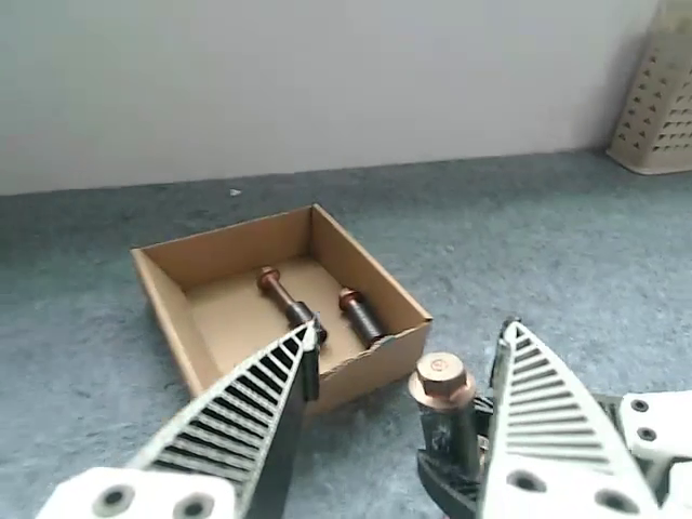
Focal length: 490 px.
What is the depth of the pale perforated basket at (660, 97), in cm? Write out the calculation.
Actual size ≈ 16.8 cm
Opposite edges: (649, 29), (649, 174)
Size in pixels = 174 - 29 = 145 px
Depth = focal length · actual size / size in pixels = 490 · 16.8 / 145 = 56.8 cm
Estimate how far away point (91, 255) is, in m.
0.41
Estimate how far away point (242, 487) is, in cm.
8.0
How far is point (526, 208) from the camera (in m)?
0.52
